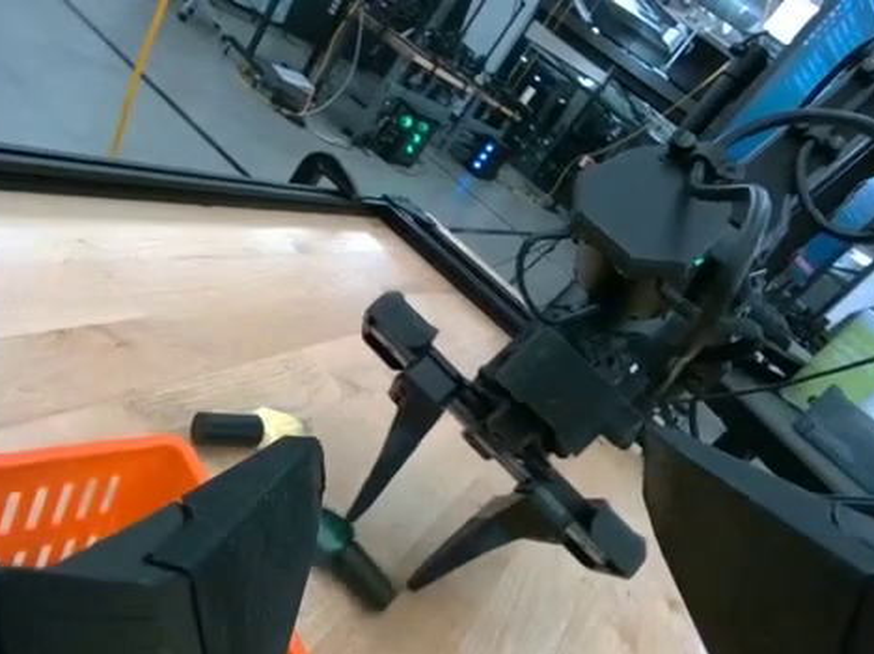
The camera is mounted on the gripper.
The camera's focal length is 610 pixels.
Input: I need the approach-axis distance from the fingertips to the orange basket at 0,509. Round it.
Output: 4 cm
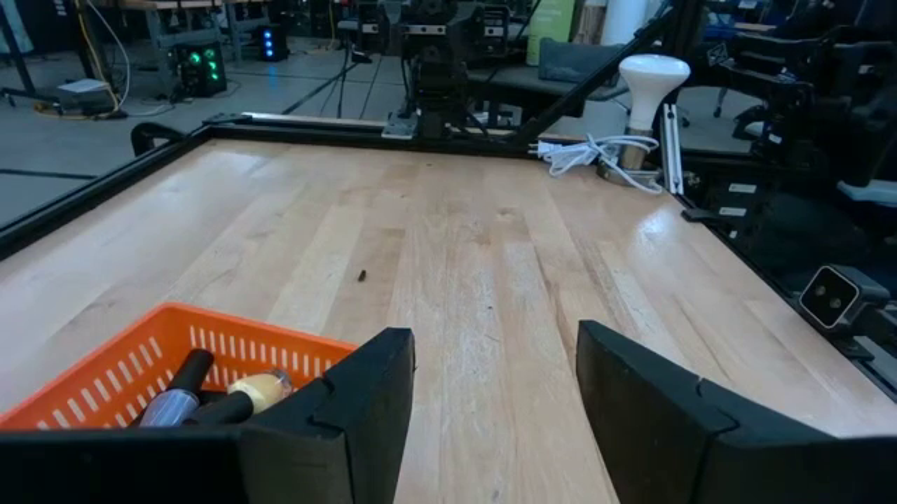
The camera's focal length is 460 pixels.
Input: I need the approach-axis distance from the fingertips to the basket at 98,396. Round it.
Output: 10 cm
